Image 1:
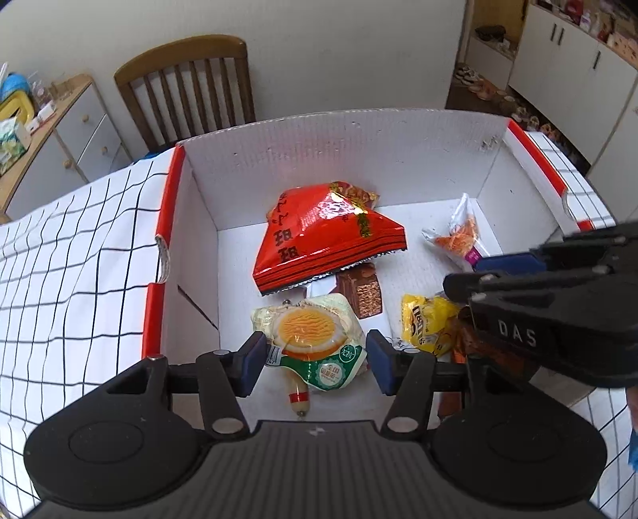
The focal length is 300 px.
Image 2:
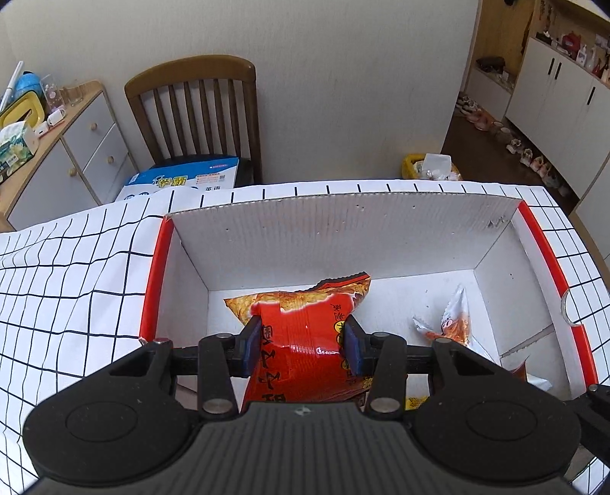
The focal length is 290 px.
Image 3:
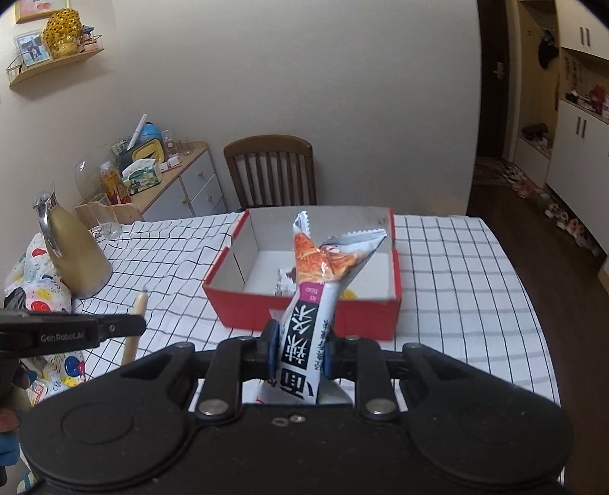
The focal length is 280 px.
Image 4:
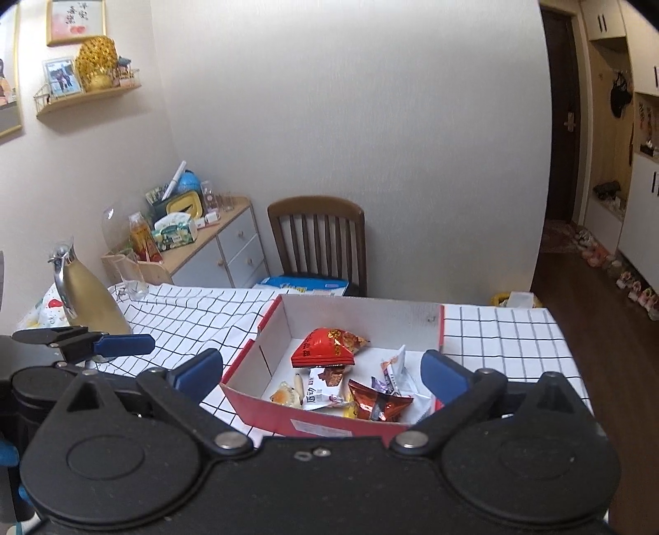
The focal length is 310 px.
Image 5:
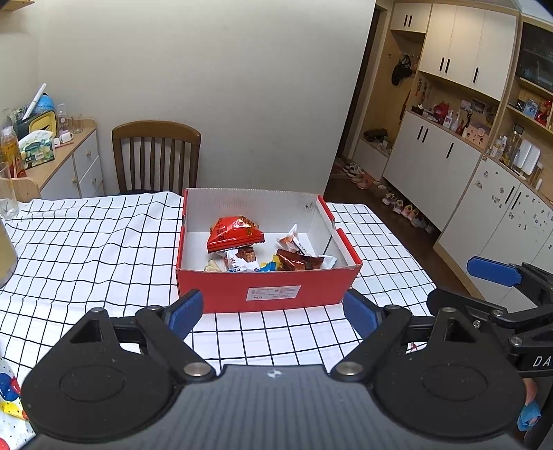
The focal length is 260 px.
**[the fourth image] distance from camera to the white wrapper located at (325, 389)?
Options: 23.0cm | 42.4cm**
42.4cm

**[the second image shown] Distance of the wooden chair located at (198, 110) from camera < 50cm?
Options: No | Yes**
No

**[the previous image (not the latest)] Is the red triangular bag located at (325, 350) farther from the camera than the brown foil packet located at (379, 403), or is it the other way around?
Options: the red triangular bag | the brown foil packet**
the red triangular bag

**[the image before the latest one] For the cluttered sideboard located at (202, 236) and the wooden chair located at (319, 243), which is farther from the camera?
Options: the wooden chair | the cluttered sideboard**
the wooden chair

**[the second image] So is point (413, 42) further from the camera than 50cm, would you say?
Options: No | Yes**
Yes

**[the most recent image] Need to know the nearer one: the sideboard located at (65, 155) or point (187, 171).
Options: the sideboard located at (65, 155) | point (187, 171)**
the sideboard located at (65, 155)

